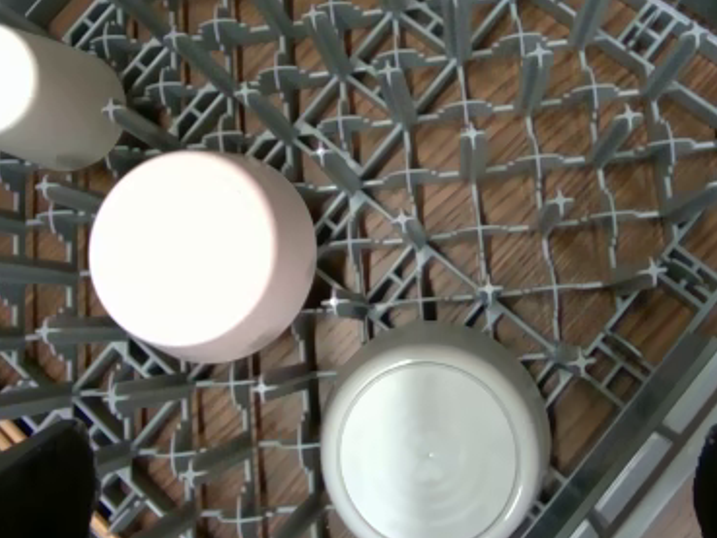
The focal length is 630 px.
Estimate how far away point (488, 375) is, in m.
0.280
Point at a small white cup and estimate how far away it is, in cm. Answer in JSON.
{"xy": [20, 90], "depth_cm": 30.7}
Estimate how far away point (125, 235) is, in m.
0.315
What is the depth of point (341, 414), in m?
0.289
